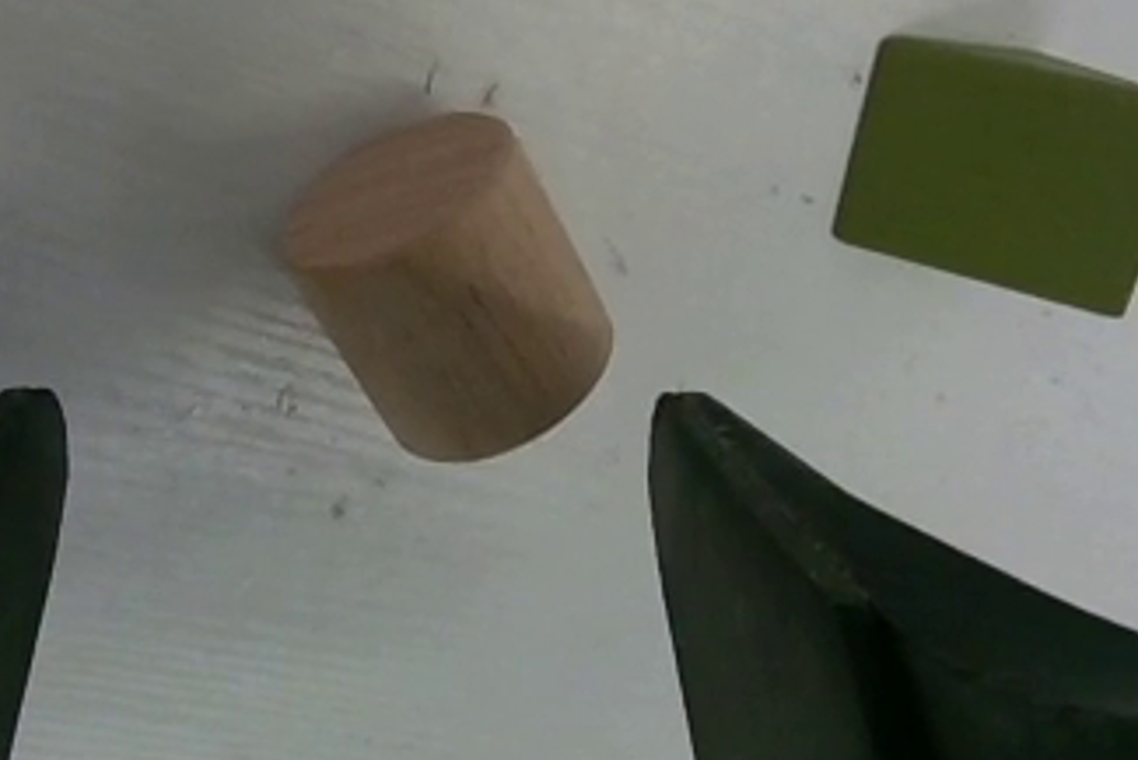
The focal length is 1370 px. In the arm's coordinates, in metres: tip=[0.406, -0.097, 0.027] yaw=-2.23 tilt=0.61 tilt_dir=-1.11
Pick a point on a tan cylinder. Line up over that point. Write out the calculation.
Tan cylinder: pixel (432, 257)
Going straight down, the gripper lands at: (290, 395)
Error right in the image ≈ 0.009 m
Error up in the image ≈ 0.026 m
Image right, in the arm's axes = (cos(yaw), sin(yaw)) = (cos(-2.23), sin(-2.23)) = (-0.612, -0.790)
Image up, in the arm's axes = (-sin(yaw), cos(yaw)) = (0.790, -0.612)
Move = error right · image right + error up · image up = 0.009 · (-0.612, -0.790) + 0.026 · (0.790, -0.612) = (0.015, -0.023) m
New position = tip + move = (0.406, -0.097) + (0.015, -0.023) = (0.421, -0.120) m
Distance to move = √(0.015² + (-0.023)²) = 0.027 m
Lined up already (within 0.02 m)? 0.027 ≥ 0.02, so no
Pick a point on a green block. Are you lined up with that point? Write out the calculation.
Green block: pixel (1013, 169)
Going straight down, the gripper lands at: (290, 395)
Error right in the image ≈ 0.092 m
Error up in the image ≈ 0.027 m
Image right, in the arm's axes = (cos(yaw), sin(yaw)) = (cos(-2.23), sin(-2.23)) = (-0.612, -0.790)
Image up, in the arm's axes = (-sin(yaw), cos(yaw)) = (0.790, -0.612)
Move = error right · image right + error up · image up = 0.092 · (-0.612, -0.790) + 0.027 · (0.790, -0.612) = (-0.035, -0.089) m
New position = tip + move = (0.406, -0.097) + (-0.035, -0.089) = (0.371, -0.186) m
Distance to move = √((-0.035)² + (-0.089)²) = 0.096 m
Lined up (within 0.02 m)? 0.096 ≥ 0.02, so no
